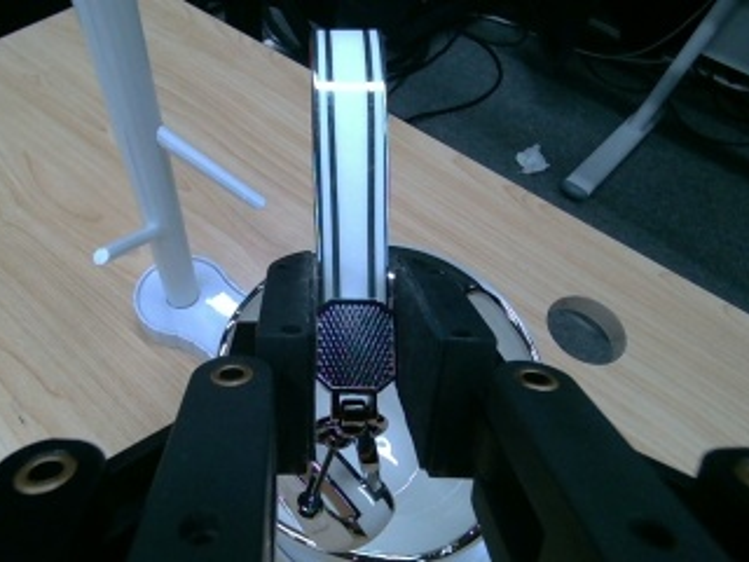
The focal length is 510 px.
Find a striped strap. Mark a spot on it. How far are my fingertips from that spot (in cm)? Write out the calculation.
Where the fingertips would meet: at (352, 310), depth ≈ 11.2 cm
Striped strap: at (352, 176), depth ≈ 10.2 cm
Forward = object depth - fingertip depth = 10.2 - 11.2 = -1.0 cm
Right of the fingertips ≈ -0.1 cm
Down from the fingertips ≈ -2.7 cm
Distance = √(forward² + right² + down²) = √((-1.0)² + (-0.1)² + (-2.7)²) = 2.9 cm
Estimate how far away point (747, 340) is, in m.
0.325
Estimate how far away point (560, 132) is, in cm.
142.1
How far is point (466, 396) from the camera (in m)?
0.078
